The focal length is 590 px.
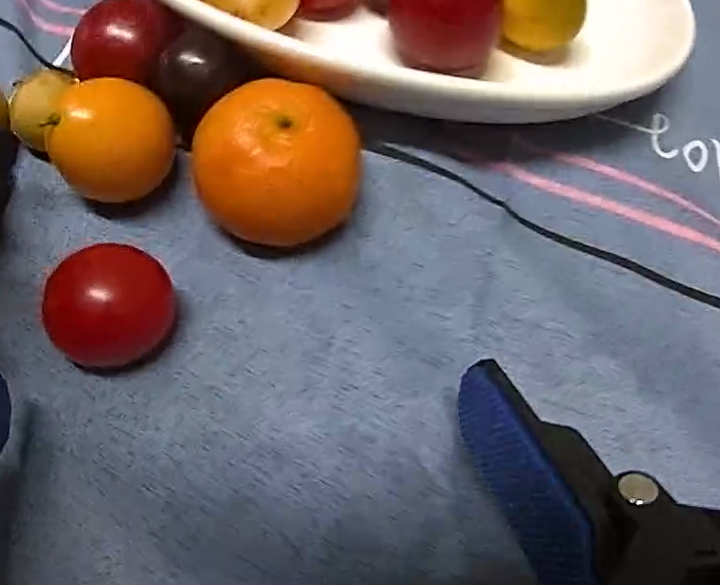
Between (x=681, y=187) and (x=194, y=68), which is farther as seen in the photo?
(x=681, y=187)

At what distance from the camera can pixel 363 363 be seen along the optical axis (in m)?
0.139

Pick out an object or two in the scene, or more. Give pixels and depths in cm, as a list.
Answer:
- white plate [646,6]: 22.0 cm
- red tomato [108,305]: 11.5 cm

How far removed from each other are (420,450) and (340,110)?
0.282ft

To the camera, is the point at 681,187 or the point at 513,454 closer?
the point at 513,454

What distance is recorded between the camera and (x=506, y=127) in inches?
7.24

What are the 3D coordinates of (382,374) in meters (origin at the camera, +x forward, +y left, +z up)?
(0.138, -0.006, -0.019)

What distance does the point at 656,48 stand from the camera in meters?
0.195

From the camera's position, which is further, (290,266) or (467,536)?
(290,266)

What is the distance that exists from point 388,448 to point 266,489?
0.092 feet

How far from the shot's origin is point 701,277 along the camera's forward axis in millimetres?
159

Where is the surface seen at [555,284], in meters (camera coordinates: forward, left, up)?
(0.154, -0.054, 0.001)

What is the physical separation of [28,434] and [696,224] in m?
0.202

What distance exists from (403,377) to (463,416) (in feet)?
0.063

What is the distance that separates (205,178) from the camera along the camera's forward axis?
0.138 metres

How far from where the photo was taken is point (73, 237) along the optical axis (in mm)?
147

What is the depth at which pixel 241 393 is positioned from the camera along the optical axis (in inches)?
5.20

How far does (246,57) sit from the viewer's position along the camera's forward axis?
158 millimetres
